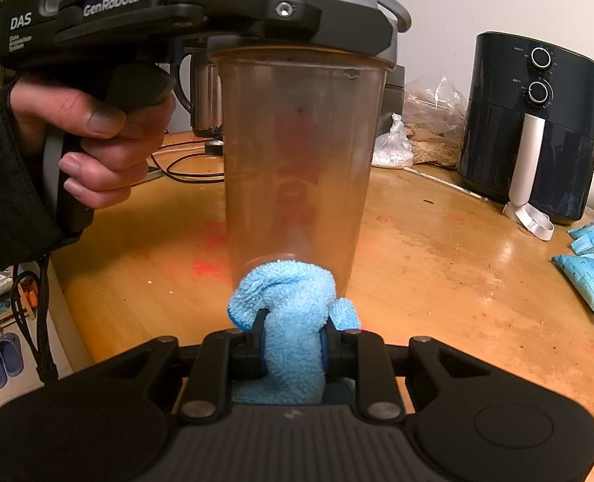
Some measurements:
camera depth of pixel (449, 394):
58 mm
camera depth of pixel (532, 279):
250 mm
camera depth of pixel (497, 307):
214 mm
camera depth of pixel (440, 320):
202 mm
